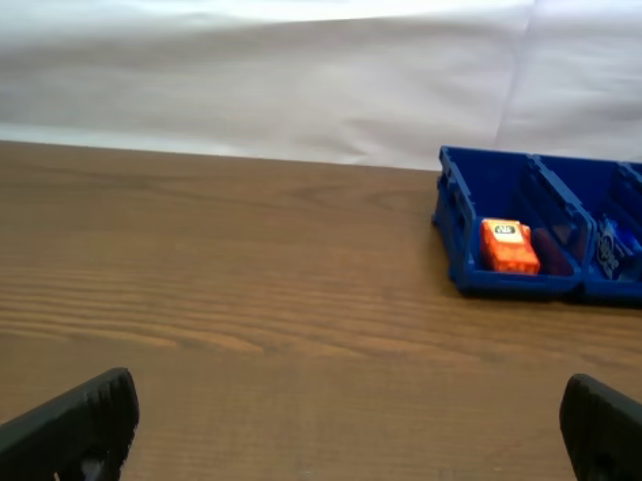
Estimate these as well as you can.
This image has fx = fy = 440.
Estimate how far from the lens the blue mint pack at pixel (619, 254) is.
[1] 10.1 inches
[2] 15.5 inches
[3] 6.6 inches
[2] 15.5 inches
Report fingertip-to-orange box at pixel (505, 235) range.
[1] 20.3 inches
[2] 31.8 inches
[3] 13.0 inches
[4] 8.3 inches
[3] 13.0 inches
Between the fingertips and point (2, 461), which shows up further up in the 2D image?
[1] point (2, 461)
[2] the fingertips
[2] the fingertips
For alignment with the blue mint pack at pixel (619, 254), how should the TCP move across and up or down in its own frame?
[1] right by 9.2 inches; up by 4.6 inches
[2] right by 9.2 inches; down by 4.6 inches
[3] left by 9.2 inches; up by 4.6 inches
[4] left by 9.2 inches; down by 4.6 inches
[2] right by 9.2 inches; down by 4.6 inches
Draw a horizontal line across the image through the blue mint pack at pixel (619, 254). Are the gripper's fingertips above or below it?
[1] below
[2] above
[1] below
